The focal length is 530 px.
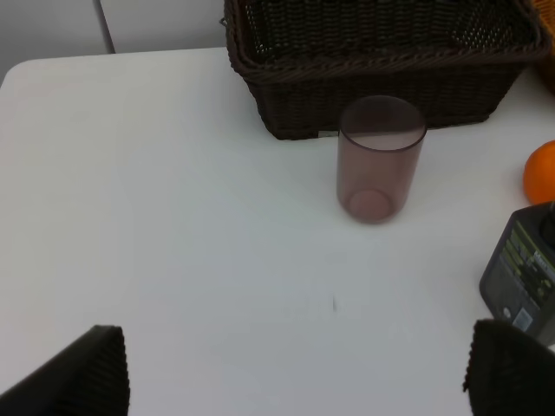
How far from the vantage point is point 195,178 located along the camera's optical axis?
527 mm

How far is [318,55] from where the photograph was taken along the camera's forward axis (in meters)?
0.66

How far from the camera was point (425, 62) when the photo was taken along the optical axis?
0.47 meters

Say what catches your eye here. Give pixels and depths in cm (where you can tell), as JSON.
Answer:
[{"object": "dark basket", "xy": [382, 52]}, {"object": "cup", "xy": [381, 158], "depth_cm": 40.6}]

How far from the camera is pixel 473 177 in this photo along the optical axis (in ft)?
1.69

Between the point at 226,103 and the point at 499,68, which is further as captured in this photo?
the point at 226,103

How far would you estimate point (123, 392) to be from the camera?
108 millimetres

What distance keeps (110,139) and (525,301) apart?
42.7 cm

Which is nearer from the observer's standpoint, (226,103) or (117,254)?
(117,254)

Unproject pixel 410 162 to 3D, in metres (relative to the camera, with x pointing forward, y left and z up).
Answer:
(0.418, -0.106, 0.035)

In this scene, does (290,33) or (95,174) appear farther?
(290,33)

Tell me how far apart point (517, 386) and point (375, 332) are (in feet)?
1.06

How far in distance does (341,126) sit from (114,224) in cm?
22.8

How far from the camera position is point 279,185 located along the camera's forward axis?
51.7 centimetres

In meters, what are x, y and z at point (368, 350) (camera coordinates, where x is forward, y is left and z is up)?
(0.402, -0.070, -0.109)

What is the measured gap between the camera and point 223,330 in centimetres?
41.6

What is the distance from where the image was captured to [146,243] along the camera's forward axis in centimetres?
47.5

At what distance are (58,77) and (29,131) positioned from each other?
97 mm
